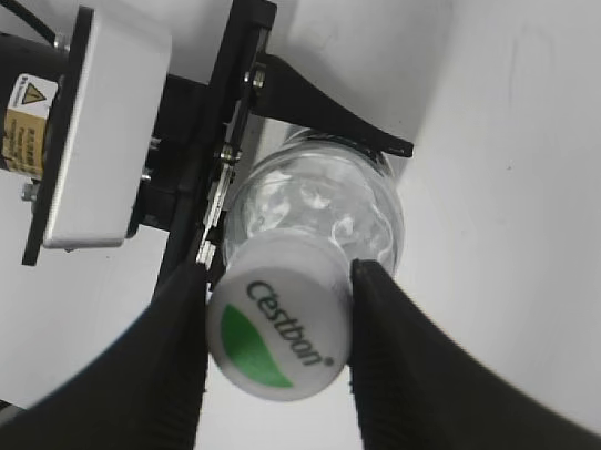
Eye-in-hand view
Prompt: The single cap: offset from the fingertips, in the hand frame? [cm]
Response: left: 0.1; down: 0.0; back: 0.7

